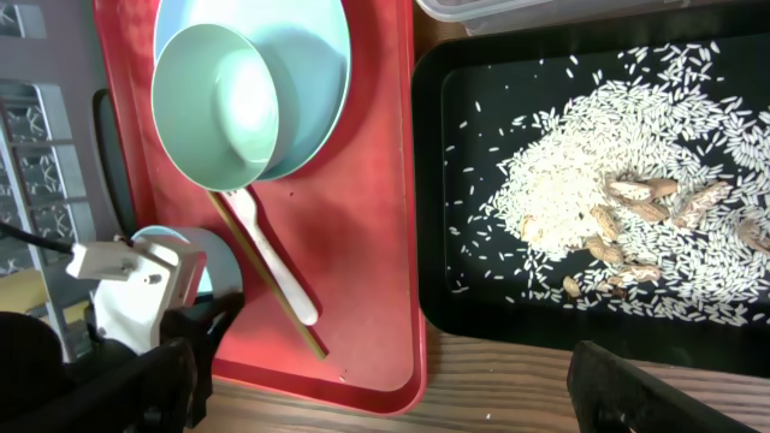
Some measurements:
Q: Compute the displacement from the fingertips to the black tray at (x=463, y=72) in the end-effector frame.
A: right by 53 mm; up by 50 mm; forward by 203 mm
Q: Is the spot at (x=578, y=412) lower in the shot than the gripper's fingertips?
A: yes
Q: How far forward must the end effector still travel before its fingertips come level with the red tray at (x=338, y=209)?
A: 218 mm
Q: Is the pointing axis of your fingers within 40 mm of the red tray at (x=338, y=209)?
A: no
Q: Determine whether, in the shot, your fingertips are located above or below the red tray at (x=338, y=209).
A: below
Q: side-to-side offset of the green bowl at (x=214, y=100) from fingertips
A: left by 144 mm
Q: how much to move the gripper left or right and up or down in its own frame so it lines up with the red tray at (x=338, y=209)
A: left by 36 mm; down by 56 mm
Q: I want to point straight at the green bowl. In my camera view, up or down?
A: up
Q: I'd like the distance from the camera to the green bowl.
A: 331 mm
